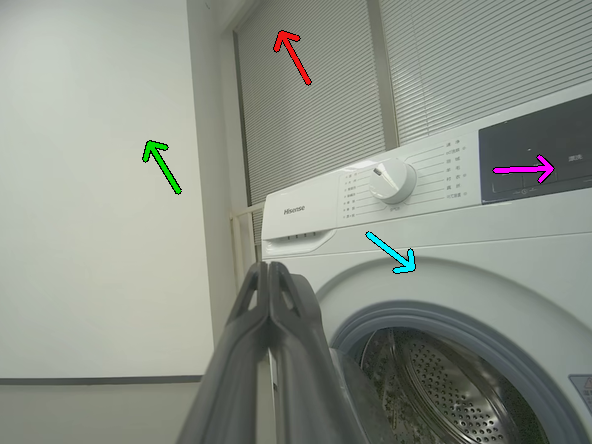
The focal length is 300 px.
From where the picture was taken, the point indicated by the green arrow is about 62.0 in away.
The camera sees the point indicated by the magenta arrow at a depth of 11.6 in.
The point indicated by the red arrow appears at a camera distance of 79.8 in.
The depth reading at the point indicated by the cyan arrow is 14.8 in.
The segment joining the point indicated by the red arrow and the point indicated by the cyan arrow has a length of 84.3 in.
